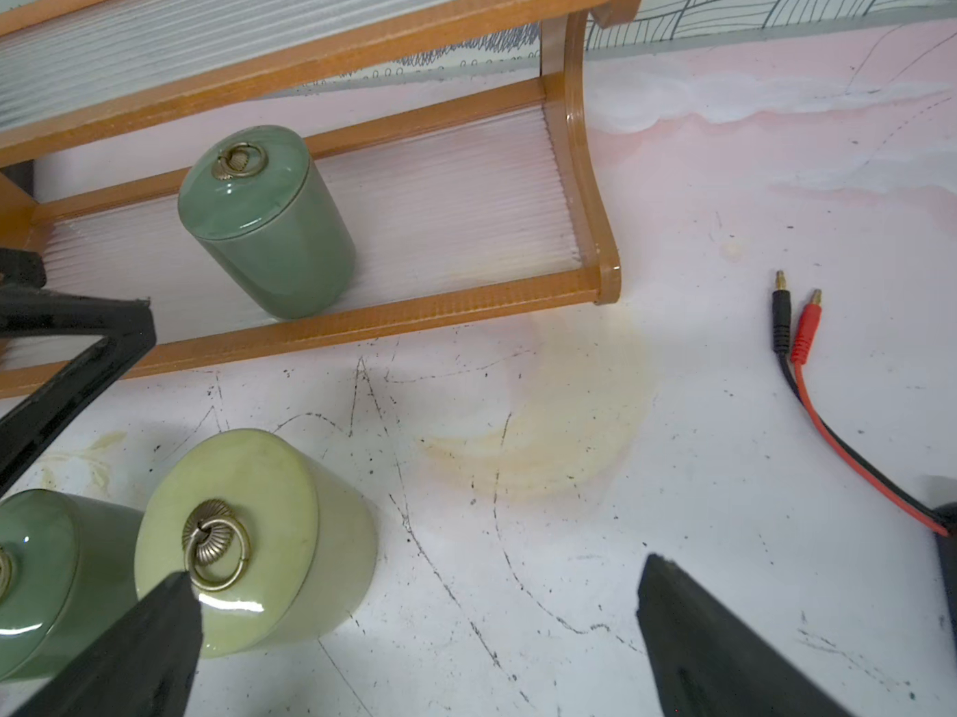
1. Before I do anything, I need to know how wide the sage green canister seen at (255, 204) is. Roughly is fine.
74 mm
2. Tell me the distance from the viewpoint to the sage green canister seen at (255, 204). Roughly is fine.
238 mm
